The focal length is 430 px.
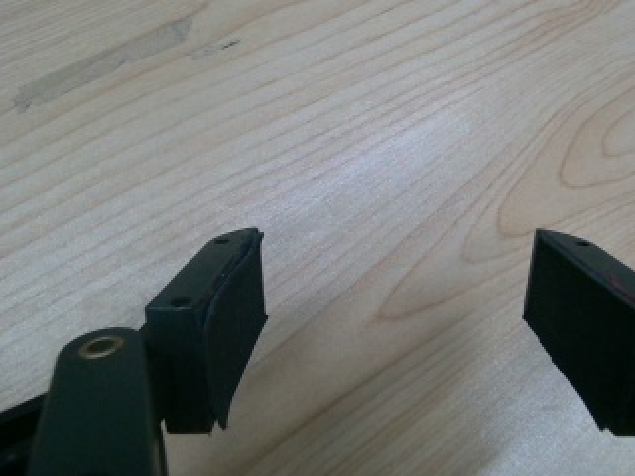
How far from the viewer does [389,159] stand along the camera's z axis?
13.7cm

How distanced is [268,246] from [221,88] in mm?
59

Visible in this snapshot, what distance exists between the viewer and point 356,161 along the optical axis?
137 mm

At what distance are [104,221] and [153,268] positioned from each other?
0.070ft

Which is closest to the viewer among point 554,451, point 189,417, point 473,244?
point 189,417

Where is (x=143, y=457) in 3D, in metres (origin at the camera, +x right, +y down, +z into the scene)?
(-0.018, 0.023, 0.047)

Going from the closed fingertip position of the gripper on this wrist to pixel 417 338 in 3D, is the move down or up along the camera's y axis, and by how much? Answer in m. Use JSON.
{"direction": "down", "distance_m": 0.020}

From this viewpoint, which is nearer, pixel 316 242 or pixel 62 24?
pixel 316 242

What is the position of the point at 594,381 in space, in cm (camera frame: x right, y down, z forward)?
(4.9, 2.6, 7.2)

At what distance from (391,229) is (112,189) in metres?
0.084

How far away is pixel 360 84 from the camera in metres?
0.148

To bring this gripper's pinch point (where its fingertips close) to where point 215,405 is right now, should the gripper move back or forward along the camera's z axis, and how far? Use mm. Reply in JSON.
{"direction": "back", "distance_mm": 42}

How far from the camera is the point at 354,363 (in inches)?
4.52

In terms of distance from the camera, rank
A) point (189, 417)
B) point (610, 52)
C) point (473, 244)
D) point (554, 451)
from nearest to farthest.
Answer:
point (189, 417) → point (554, 451) → point (473, 244) → point (610, 52)

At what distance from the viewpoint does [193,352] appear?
67 millimetres

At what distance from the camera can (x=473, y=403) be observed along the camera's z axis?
11.1 centimetres

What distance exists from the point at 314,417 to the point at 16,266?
9.1 cm

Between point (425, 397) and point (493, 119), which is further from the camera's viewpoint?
point (493, 119)

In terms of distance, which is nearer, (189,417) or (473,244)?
(189,417)

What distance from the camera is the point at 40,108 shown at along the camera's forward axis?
0.471ft

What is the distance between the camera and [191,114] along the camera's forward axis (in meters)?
0.143

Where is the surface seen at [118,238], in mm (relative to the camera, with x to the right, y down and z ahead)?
(-56, 0, 128)

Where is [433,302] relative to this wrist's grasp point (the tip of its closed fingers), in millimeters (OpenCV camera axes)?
(13, 11, 8)

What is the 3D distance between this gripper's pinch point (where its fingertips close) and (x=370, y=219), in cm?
2.2

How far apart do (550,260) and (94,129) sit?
0.136 metres

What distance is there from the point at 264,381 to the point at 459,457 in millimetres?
53

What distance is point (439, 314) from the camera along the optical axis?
0.119 m
